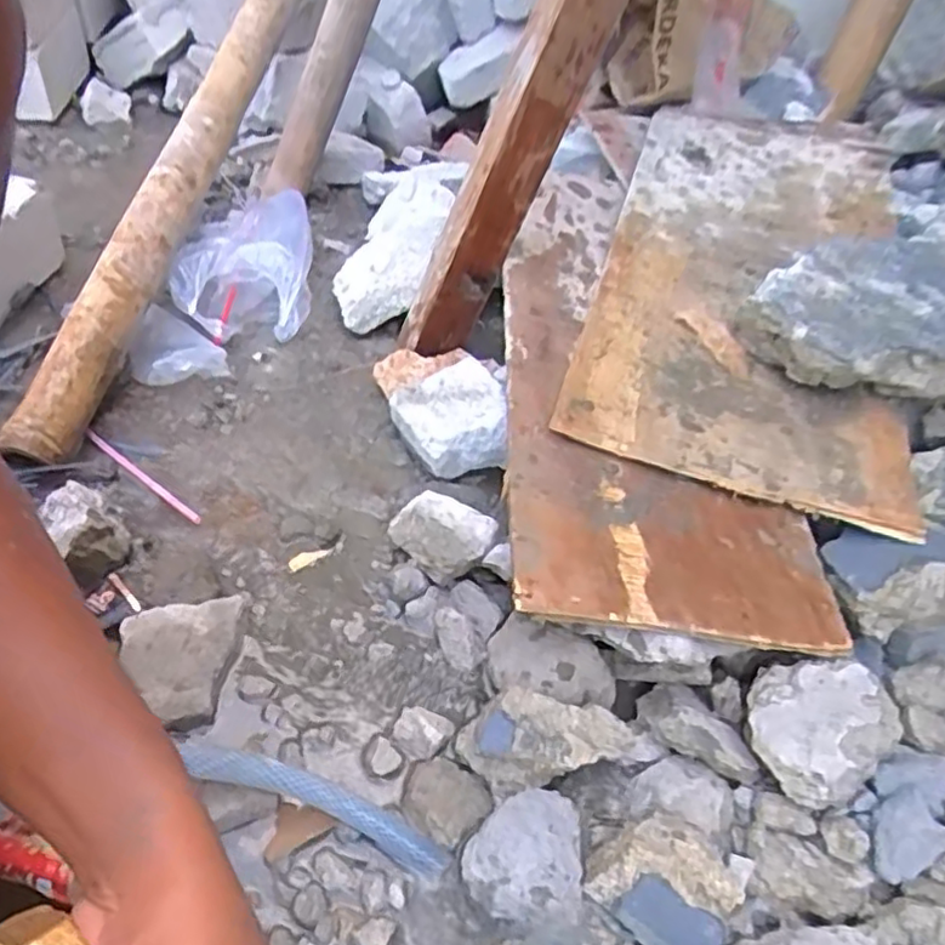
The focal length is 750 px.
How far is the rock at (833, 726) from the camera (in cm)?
51.2
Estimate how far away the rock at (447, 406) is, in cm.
74.6
